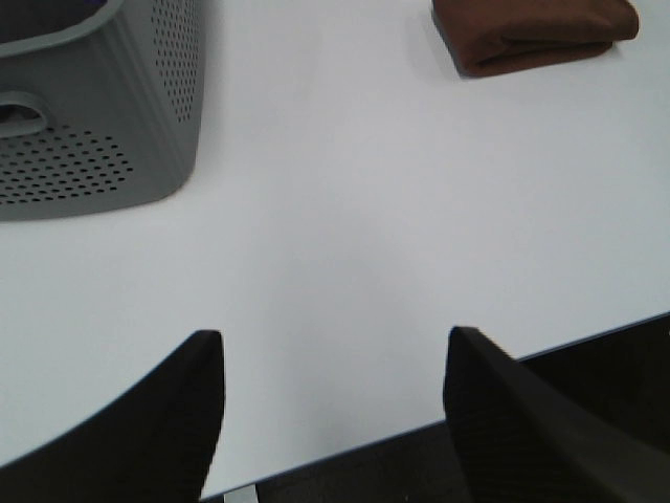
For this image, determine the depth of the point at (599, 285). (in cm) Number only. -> 41.7
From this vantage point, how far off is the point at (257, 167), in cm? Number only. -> 47.5
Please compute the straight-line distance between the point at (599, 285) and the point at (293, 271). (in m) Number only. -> 0.246
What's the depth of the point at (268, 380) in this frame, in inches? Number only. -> 15.1
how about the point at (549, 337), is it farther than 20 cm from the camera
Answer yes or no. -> Yes
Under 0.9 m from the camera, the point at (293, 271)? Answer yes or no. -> Yes
